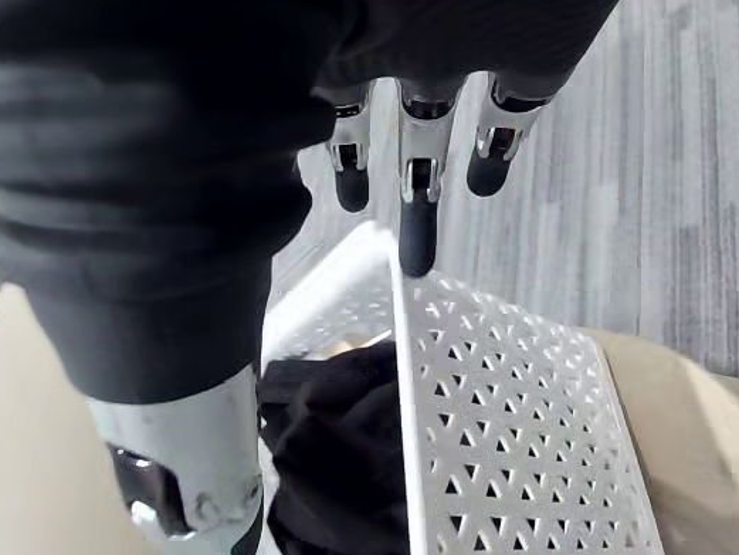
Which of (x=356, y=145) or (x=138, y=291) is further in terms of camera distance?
(x=356, y=145)

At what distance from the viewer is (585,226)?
734mm

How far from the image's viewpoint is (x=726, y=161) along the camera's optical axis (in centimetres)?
58.8

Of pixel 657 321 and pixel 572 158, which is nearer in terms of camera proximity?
pixel 657 321

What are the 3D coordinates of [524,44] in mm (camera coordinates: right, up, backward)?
(24, 36, -67)

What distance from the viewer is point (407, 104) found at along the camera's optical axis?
115mm

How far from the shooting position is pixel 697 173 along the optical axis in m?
0.615

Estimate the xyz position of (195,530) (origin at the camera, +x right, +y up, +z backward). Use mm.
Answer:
(-36, -52, -86)

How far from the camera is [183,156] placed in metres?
0.044

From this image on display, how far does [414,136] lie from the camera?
0.129 m

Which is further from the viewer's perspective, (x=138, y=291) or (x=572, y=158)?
(x=572, y=158)

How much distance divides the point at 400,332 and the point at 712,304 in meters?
0.593

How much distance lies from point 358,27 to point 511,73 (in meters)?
0.034

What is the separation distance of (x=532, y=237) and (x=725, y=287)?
0.308 metres

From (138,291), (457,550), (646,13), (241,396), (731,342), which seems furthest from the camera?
(646,13)

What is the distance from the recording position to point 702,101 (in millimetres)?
633

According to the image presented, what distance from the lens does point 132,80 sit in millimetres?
39

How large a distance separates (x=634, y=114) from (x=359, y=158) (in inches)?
29.33

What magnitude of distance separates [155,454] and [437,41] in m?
0.081

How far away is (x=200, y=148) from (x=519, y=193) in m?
0.886

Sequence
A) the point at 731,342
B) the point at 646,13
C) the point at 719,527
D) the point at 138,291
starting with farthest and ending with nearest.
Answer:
the point at 646,13, the point at 731,342, the point at 719,527, the point at 138,291

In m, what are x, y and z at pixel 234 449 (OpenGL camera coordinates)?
(-0.026, -0.034, -0.083)

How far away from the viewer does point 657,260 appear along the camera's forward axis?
2.063ft
